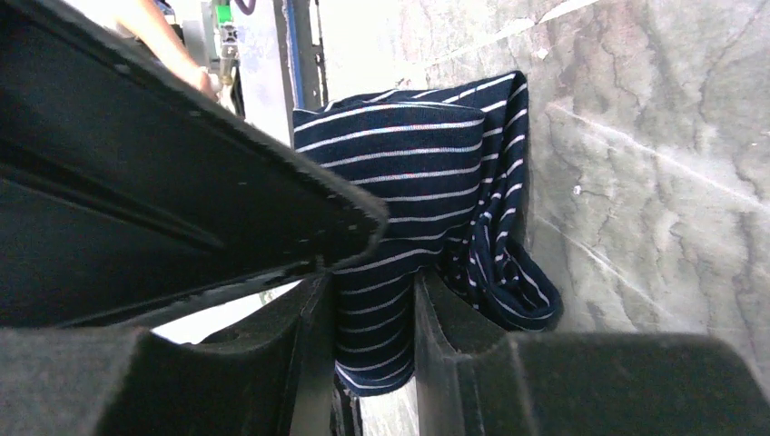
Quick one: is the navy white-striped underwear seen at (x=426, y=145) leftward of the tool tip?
no

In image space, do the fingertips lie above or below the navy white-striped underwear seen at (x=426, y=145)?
below

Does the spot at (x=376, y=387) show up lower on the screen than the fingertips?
yes

